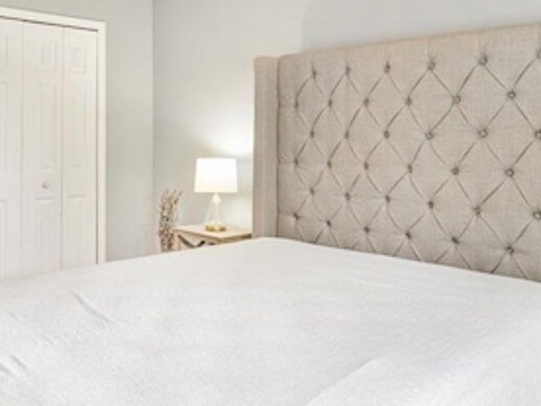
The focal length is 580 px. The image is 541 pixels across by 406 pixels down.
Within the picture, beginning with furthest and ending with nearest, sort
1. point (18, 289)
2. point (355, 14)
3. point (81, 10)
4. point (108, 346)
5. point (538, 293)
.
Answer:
point (81, 10) > point (355, 14) > point (538, 293) > point (18, 289) > point (108, 346)

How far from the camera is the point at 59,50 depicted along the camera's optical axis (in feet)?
12.3

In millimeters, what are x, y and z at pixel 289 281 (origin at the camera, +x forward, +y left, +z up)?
(2234, -50, -279)

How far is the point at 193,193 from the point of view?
4130 millimetres

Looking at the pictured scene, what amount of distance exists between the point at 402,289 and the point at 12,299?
132cm

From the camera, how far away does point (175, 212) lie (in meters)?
4.13

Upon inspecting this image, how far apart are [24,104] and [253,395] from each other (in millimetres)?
3035

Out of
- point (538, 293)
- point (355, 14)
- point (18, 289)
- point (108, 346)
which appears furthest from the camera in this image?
point (355, 14)

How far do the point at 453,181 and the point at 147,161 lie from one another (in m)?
2.44

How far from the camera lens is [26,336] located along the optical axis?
4.88 ft

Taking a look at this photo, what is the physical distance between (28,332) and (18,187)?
7.95 ft

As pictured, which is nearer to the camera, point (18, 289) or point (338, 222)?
point (18, 289)

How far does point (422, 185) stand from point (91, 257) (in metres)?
2.47

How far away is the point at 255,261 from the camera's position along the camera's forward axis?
2.53 meters

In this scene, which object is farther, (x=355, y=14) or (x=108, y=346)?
(x=355, y=14)

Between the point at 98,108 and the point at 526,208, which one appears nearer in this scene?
the point at 526,208

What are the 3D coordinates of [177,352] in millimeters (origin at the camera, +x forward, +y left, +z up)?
(1456, 237, -360)

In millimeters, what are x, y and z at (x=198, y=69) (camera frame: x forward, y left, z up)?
(3958, 506, 932)

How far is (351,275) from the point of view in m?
2.37

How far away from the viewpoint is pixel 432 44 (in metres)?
2.68

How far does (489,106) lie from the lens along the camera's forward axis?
8.31 feet

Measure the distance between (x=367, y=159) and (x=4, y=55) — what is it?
2.35 meters

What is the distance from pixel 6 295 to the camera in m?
1.80
